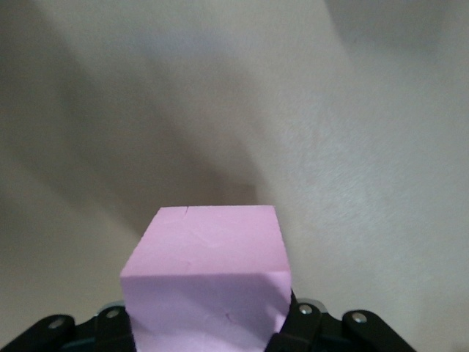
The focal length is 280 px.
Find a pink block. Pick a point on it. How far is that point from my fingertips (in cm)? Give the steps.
Where the fingertips would meet: at (217, 280), depth: about 16.4 cm
Pink block: at (206, 276), depth: about 10.3 cm
Ahead = object depth - fingertip depth = 10.3 - 16.4 = -6.1 cm
Right of the fingertips: about 0.0 cm
Down from the fingertips: about -2.4 cm
Total distance = sqrt(ahead^2 + right^2 + down^2) = sqrt((-6.1)^2 + 0.0^2 + (-2.4)^2) = 6.6 cm
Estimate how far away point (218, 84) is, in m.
0.181
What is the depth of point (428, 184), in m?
0.189
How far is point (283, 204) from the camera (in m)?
0.196
